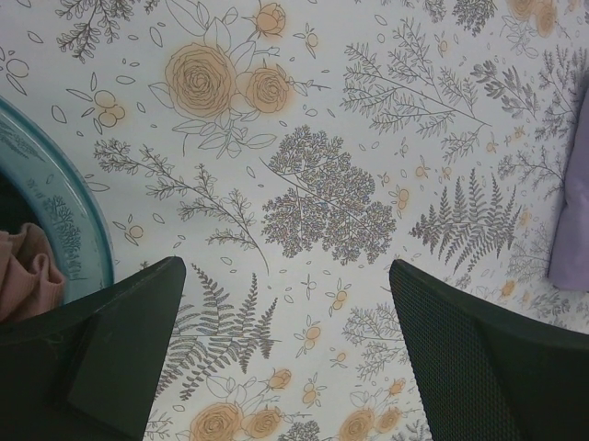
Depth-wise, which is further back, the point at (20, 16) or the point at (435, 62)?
The point at (435, 62) is farther.

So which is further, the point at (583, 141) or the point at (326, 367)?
Farther: the point at (583, 141)

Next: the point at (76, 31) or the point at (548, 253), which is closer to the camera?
The point at (76, 31) is nearer the lens.

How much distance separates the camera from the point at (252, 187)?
Depth: 0.230 metres.

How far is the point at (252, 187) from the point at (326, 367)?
Best guess: 0.168 metres.

